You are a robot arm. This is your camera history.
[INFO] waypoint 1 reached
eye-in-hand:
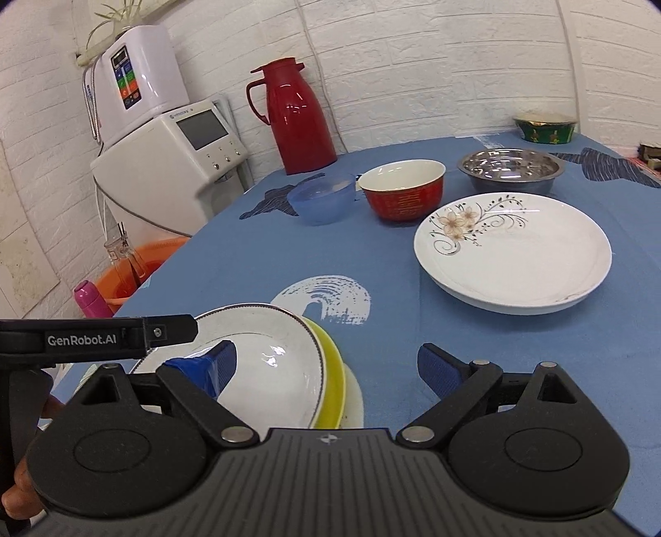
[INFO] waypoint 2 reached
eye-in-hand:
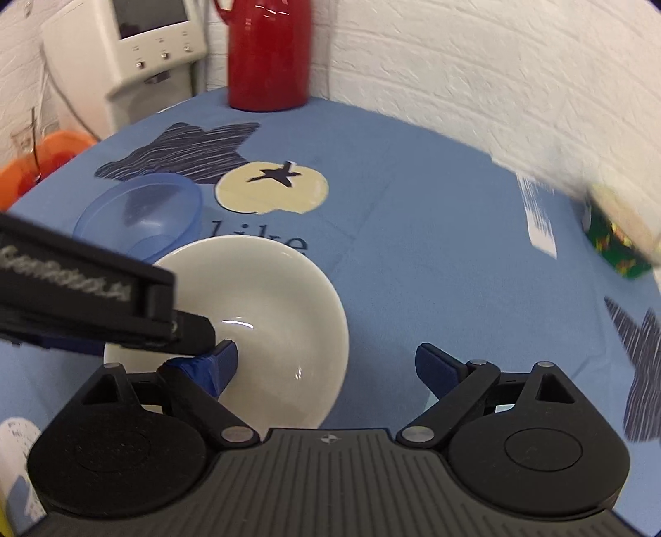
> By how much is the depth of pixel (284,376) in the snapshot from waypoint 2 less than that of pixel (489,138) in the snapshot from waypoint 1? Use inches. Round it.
19 in
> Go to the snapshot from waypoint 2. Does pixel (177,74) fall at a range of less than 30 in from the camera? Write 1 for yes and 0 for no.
1
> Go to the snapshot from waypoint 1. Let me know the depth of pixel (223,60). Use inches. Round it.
28 in
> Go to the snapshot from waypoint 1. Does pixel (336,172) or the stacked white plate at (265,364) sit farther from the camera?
Pixel (336,172)
